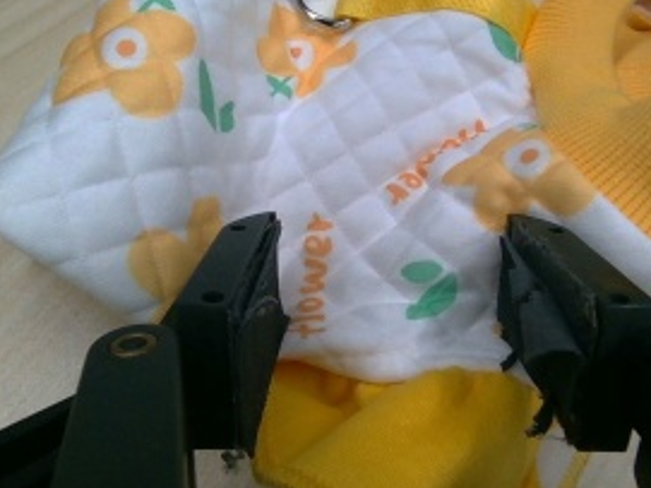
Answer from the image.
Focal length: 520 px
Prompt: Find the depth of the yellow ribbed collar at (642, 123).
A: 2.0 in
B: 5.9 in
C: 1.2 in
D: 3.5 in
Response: D

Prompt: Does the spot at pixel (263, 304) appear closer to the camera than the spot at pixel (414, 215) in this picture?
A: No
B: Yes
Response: B

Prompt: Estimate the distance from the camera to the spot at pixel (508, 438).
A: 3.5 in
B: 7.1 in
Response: A

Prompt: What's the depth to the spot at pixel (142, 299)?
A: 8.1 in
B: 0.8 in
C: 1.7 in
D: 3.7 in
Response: D

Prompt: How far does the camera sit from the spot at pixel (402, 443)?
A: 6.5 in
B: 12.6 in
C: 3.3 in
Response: C

